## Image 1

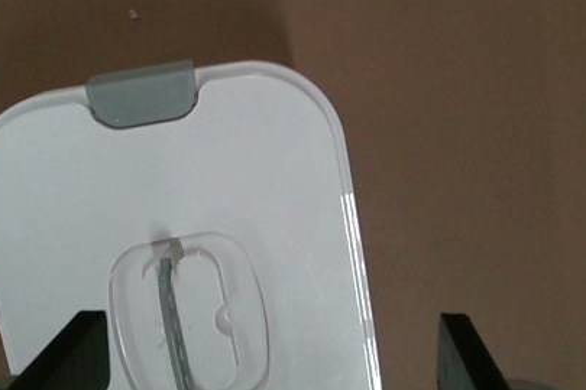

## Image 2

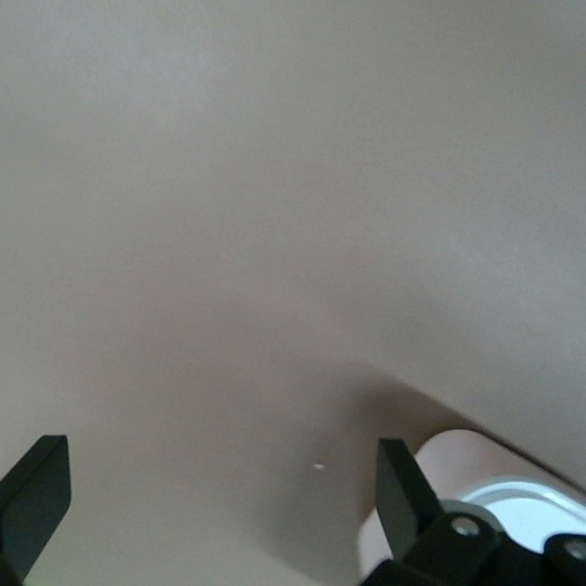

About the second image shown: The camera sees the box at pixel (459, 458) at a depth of 0.480 metres.
